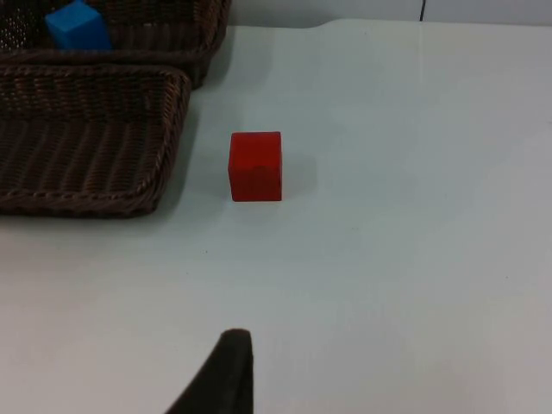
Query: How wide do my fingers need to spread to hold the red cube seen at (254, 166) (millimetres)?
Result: Maybe 49 millimetres.
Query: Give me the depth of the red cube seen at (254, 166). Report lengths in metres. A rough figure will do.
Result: Somewhere near 0.48 metres.
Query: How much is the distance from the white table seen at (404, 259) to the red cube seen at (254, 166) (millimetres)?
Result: They're about 159 millimetres apart.
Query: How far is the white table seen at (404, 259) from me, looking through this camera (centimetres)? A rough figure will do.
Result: That's 47 centimetres.
